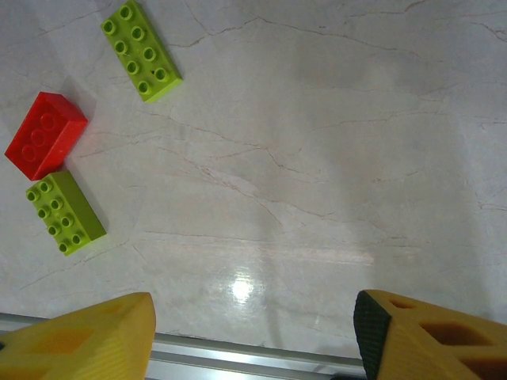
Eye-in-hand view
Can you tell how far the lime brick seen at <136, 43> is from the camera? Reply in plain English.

Close to 8.5 inches.

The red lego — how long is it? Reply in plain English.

That's around 2.7 inches.

